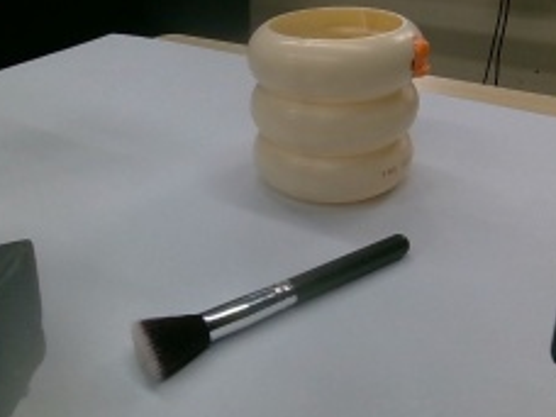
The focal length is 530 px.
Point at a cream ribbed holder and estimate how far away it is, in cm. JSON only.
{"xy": [337, 57], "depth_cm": 27.2}
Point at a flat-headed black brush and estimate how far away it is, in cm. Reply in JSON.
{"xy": [174, 340], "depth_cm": 22.0}
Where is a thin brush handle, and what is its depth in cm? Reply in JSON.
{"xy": [235, 315], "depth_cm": 23.5}
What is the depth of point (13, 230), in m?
0.322
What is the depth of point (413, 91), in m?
0.304
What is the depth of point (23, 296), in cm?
8.1
